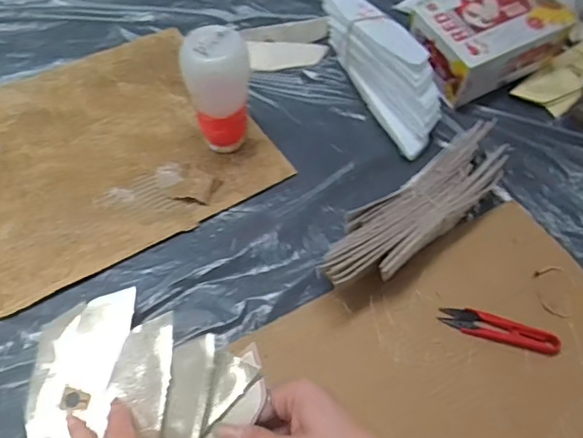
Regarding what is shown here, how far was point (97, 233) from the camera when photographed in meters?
0.502

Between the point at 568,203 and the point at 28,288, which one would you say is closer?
the point at 28,288

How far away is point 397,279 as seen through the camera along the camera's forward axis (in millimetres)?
492

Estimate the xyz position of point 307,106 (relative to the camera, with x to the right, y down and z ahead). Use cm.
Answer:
(1.8, -13.3, 62.5)

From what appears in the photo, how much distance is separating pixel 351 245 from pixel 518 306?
0.619 feet

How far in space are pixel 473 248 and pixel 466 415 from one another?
0.173 m

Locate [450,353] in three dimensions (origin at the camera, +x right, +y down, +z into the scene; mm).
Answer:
(140, 119, 458)

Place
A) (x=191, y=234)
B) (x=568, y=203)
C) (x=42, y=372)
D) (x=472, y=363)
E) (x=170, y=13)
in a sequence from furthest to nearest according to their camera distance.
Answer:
(x=170, y=13) > (x=568, y=203) > (x=191, y=234) > (x=472, y=363) > (x=42, y=372)

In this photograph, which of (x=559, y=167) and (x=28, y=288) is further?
(x=559, y=167)

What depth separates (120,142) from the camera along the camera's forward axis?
57.3 centimetres

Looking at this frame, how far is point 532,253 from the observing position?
1.718 ft

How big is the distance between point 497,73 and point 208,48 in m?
0.351

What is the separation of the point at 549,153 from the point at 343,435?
0.442 metres

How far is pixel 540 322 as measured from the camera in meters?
0.495

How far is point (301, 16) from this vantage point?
722 mm

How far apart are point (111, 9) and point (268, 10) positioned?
0.697 ft

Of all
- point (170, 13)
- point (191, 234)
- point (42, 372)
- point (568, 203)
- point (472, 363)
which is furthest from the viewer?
point (170, 13)

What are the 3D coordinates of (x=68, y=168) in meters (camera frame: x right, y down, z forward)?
(-0.238, -0.054, 0.543)

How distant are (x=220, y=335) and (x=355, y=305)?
12.7 centimetres

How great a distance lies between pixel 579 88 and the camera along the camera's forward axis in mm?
680

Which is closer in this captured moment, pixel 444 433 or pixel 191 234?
pixel 444 433

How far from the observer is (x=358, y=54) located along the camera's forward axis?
61.8 centimetres

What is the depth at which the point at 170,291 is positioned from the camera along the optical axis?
474 mm
